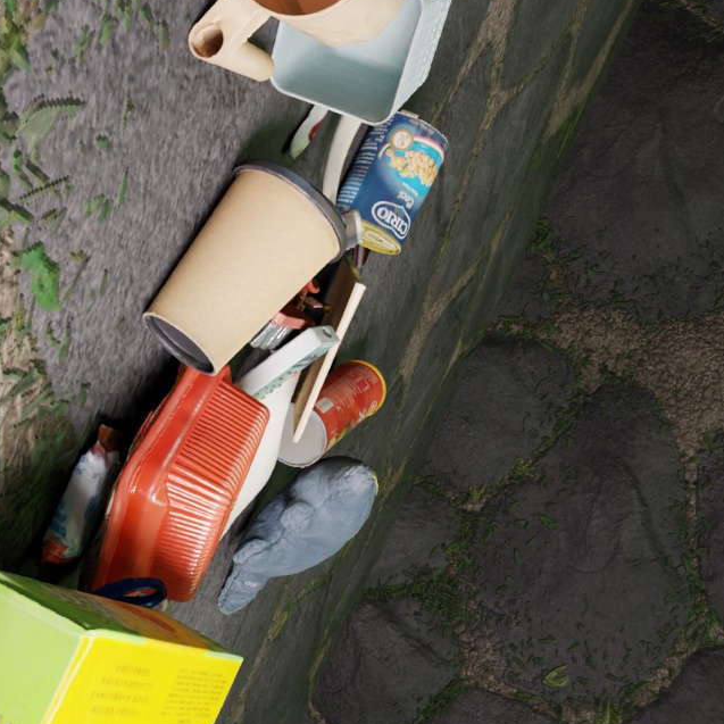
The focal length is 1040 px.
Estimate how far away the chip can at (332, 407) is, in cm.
116.3
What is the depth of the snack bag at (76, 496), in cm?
67.8
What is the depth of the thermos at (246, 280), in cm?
68.9
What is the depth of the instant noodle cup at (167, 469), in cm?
73.6
